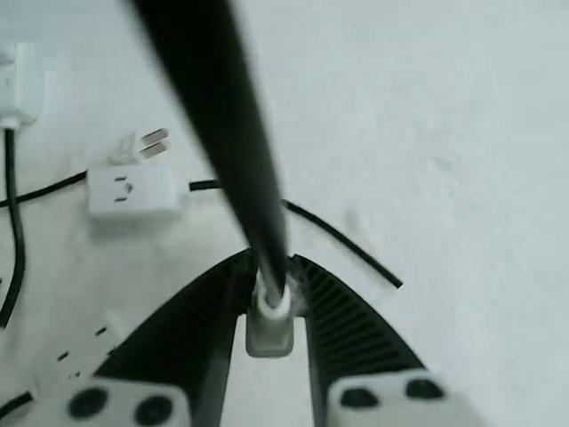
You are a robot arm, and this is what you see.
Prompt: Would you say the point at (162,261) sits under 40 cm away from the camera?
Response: yes

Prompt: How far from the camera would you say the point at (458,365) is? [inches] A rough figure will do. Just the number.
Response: 8

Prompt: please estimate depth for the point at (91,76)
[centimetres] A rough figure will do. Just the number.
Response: 26

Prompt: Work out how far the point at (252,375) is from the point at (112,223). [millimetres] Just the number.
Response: 117

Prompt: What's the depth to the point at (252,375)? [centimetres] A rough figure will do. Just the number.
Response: 20

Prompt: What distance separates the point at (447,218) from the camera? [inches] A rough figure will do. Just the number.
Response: 8

